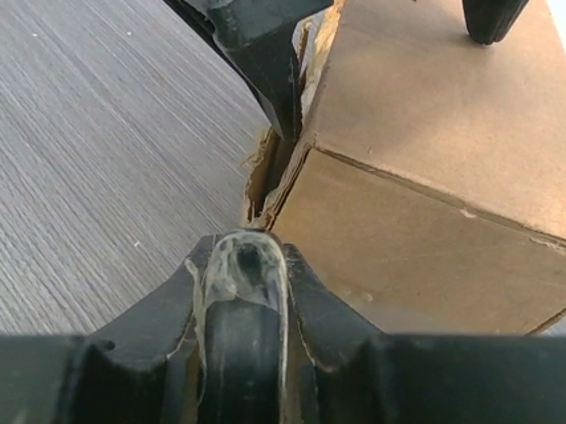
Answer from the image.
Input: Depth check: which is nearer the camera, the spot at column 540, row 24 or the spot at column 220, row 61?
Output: Should be the spot at column 540, row 24.
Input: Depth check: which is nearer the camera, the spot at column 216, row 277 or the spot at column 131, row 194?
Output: Should be the spot at column 216, row 277.
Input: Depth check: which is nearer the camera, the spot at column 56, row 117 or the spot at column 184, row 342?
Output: Should be the spot at column 184, row 342.
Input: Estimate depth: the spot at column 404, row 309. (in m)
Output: I'd say 0.188 meters.
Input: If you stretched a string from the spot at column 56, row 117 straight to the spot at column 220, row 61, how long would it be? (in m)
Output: approx 0.150 meters
